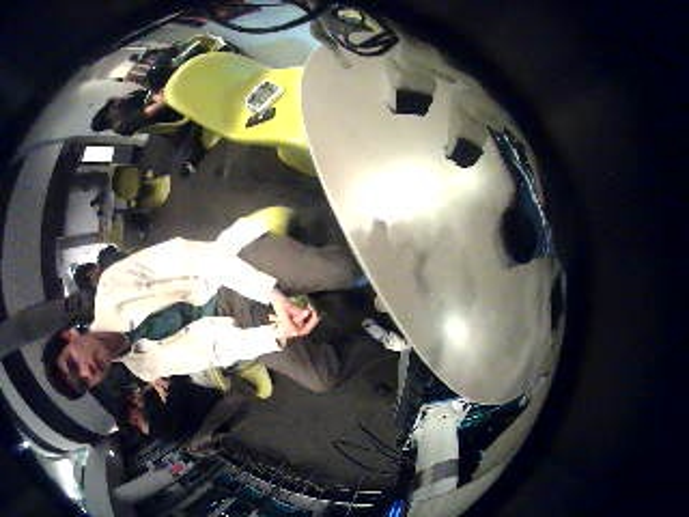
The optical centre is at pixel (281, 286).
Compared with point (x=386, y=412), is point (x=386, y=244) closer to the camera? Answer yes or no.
Yes.
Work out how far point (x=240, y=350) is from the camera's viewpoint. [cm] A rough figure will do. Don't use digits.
Fifty-two centimetres.
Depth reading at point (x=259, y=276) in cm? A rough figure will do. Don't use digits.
Forty-seven centimetres.
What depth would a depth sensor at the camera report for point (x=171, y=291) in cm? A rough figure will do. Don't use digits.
Forty-three centimetres.
